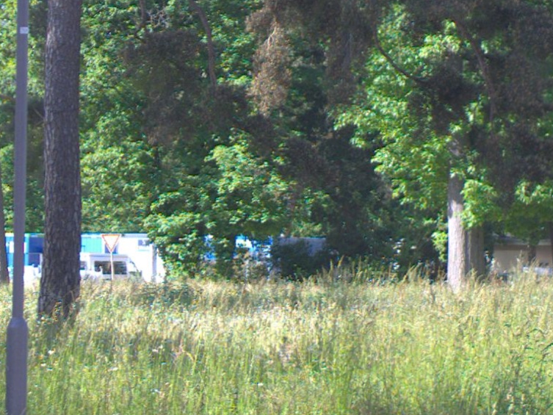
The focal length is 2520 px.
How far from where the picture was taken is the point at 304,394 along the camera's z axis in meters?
15.5

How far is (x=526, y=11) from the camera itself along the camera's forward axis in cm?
2686

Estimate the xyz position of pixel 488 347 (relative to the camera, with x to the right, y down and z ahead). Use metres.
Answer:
(1.38, 0.91, 16.48)

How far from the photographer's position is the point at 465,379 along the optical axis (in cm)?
1571

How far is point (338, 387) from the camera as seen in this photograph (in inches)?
632

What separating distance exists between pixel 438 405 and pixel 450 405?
233 millimetres

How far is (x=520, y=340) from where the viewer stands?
16.9m

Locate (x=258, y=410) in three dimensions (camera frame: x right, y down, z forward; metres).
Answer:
(-0.10, 1.17, 14.59)

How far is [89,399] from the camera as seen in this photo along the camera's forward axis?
48.1ft

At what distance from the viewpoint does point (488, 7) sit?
23576mm

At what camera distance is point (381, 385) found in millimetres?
15754

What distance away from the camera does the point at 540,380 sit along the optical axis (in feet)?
53.1

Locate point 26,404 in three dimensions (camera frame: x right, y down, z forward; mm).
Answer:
(-1306, 1022, 13087)
